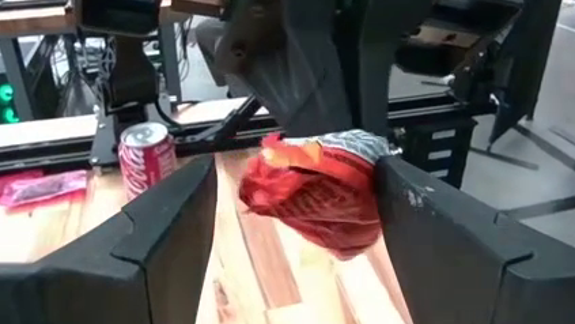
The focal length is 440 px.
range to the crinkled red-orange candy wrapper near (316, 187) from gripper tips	0.3 in.
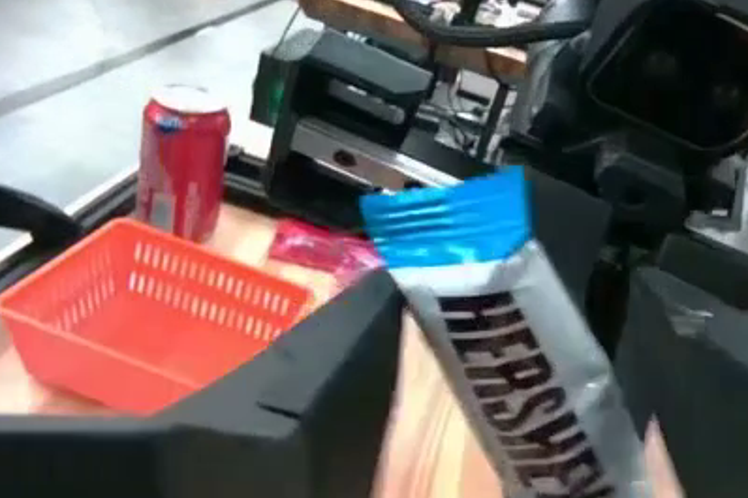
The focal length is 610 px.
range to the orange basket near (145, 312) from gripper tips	15.9 in.
